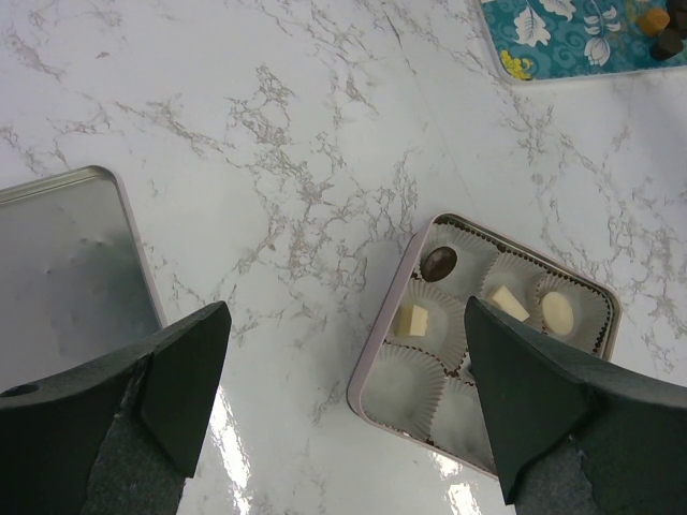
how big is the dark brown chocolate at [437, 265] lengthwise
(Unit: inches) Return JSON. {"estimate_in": 1.4}
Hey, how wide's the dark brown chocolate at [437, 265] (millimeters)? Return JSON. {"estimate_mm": 25}
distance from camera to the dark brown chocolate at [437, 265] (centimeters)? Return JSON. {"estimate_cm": 37.5}
